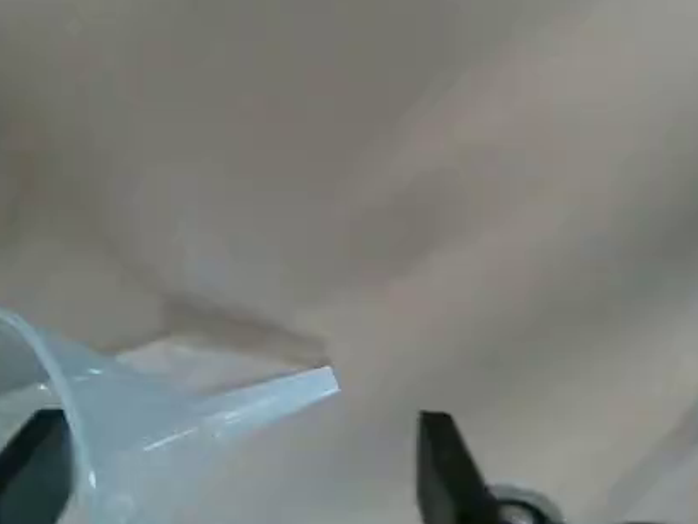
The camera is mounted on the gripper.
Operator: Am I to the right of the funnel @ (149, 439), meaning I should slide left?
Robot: Yep
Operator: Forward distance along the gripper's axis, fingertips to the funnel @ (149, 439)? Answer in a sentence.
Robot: In the gripper's forward direction, the gap from the tips to the funnel @ (149, 439) measures 60 mm.
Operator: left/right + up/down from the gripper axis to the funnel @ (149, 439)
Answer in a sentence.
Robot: Move the gripper 37 mm to the left and 33 mm down.
